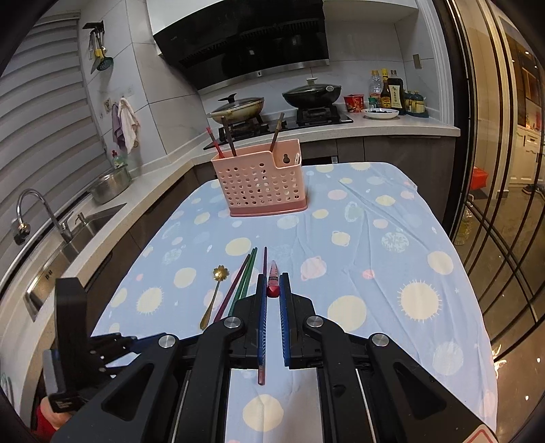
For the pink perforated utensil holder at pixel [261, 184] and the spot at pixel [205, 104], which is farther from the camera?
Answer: The spot at pixel [205, 104]
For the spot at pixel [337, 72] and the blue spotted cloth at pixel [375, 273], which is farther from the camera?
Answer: The spot at pixel [337, 72]
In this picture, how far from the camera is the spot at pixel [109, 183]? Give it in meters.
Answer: 0.789 meters
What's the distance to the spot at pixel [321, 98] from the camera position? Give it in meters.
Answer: 0.865 meters
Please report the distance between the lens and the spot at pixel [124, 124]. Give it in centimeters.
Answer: 78.3 centimeters
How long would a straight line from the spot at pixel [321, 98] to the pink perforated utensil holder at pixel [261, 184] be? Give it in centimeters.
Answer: 74.1 centimeters
